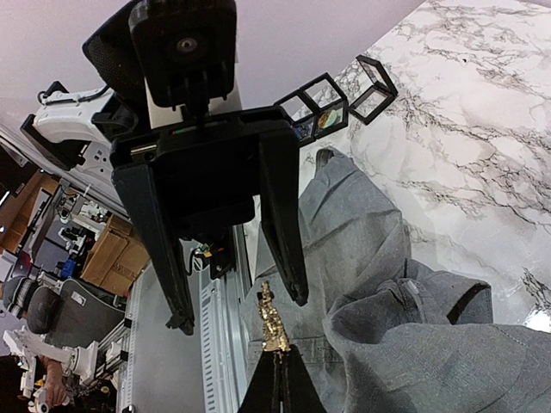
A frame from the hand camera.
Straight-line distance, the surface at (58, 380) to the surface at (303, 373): 113 centimeters.
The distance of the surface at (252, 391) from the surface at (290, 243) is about 7 centimeters.
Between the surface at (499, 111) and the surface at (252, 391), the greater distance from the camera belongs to the surface at (499, 111).
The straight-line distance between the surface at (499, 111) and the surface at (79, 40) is 76 centimeters.
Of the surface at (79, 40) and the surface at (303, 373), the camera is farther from the surface at (79, 40).
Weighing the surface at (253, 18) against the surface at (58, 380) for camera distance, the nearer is the surface at (253, 18).
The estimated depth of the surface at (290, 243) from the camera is 13 centimeters.
